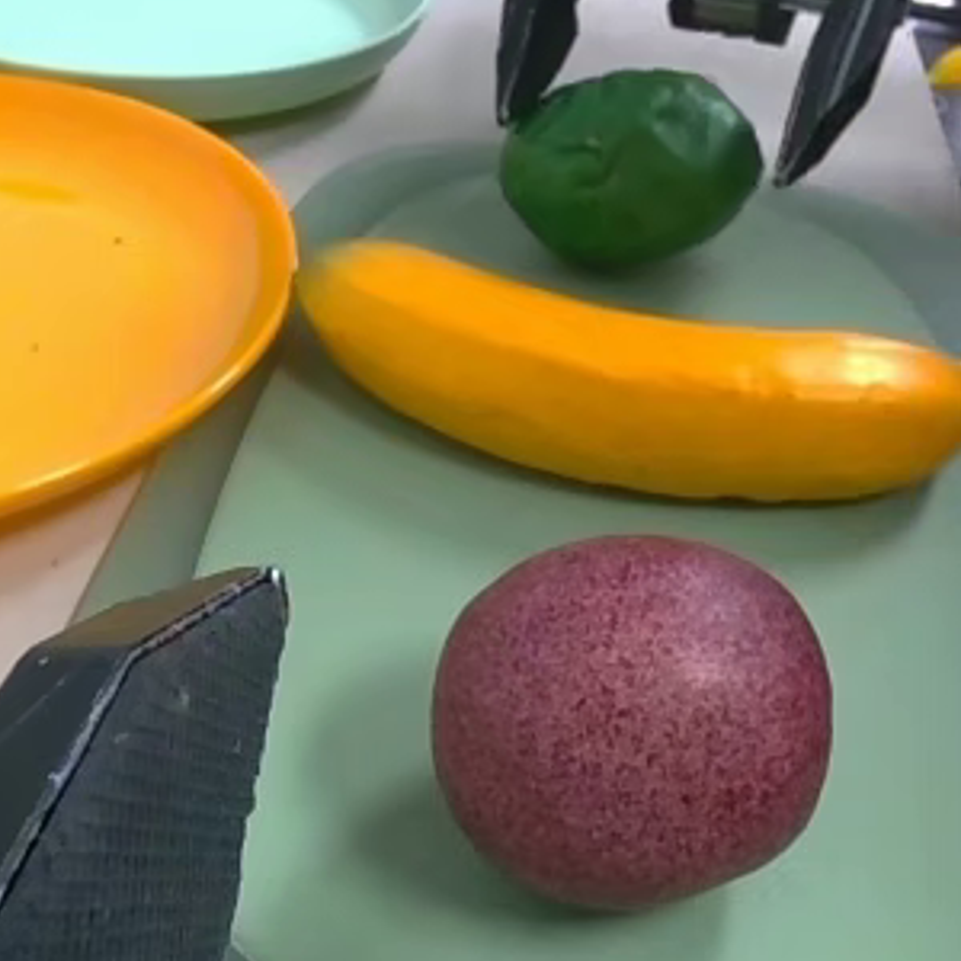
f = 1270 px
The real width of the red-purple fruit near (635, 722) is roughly 5.9 centimeters.
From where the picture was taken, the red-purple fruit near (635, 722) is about 17.5 centimeters away.
